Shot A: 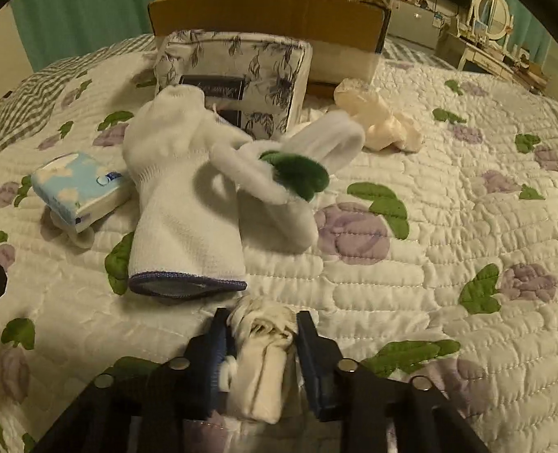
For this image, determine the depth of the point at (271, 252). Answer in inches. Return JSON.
{"answer_in": 5.5}

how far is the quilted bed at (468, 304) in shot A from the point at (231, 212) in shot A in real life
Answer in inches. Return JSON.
{"answer_in": 5.6}

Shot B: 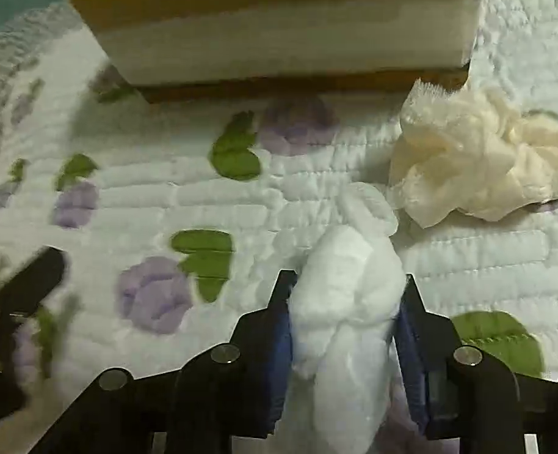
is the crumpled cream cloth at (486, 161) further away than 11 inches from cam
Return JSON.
{"answer": false}

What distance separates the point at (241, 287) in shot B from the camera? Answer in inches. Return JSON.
{"answer_in": 6.4}

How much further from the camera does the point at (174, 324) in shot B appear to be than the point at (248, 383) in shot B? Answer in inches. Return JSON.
{"answer_in": 3.5}

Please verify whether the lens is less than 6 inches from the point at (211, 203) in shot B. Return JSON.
{"answer": false}

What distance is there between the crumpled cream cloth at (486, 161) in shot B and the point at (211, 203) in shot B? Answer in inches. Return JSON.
{"answer_in": 5.2}

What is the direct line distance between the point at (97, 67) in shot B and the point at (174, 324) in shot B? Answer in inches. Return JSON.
{"answer_in": 9.9}

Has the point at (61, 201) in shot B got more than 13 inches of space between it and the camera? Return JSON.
{"answer": false}

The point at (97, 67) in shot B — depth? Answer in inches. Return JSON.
{"answer_in": 11.4}

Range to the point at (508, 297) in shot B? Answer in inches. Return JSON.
{"answer_in": 4.7}

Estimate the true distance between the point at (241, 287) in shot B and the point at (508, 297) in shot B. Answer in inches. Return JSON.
{"answer_in": 4.3}

